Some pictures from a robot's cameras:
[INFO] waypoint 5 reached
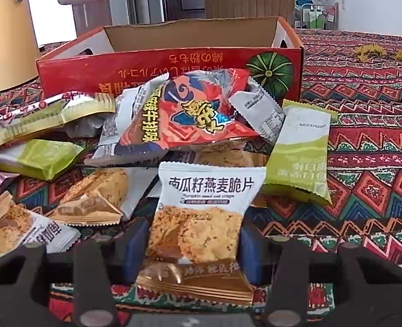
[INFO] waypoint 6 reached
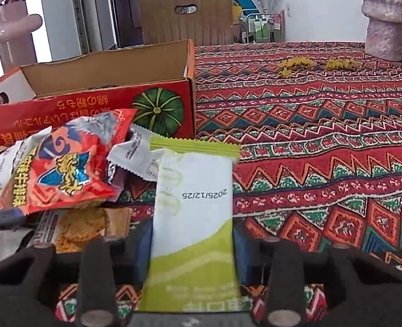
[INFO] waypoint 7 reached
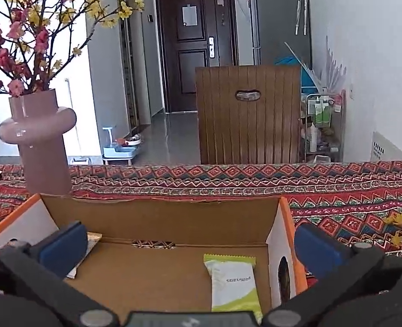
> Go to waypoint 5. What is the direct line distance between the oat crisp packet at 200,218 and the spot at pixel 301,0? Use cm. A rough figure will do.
Approximately 244 centimetres.
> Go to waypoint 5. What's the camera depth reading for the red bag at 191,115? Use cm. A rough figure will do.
Approximately 24 centimetres.
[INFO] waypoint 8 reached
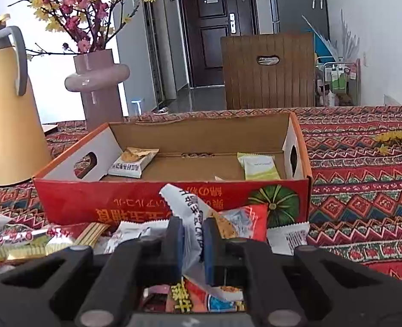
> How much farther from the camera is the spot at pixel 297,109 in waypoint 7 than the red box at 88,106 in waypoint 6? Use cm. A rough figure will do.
78 centimetres.
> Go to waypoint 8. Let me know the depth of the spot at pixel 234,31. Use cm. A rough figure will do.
Approximately 457 centimetres.
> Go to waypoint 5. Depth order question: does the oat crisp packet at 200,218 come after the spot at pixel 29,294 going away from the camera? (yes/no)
Yes.
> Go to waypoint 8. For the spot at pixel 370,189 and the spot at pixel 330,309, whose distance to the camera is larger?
The spot at pixel 370,189.
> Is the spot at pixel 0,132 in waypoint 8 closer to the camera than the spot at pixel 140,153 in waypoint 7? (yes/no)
Yes.
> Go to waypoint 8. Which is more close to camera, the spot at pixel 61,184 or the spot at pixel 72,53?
The spot at pixel 61,184.
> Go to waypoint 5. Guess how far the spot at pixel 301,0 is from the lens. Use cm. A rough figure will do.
Approximately 209 centimetres.
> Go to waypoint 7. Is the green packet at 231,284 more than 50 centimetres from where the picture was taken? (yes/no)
No.
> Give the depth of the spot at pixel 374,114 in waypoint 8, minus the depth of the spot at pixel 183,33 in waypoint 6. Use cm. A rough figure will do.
-58 centimetres.
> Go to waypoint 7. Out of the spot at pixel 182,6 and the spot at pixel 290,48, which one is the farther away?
The spot at pixel 182,6.
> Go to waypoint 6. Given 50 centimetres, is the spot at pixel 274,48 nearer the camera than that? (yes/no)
No.
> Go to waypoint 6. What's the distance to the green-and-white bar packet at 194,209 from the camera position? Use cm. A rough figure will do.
Approximately 14 centimetres.
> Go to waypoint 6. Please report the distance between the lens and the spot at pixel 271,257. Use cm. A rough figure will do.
Approximately 10 centimetres.
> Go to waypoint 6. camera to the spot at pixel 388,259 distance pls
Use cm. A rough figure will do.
Approximately 18 centimetres.
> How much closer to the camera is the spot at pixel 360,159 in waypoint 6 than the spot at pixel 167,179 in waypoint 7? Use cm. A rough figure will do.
32 centimetres.
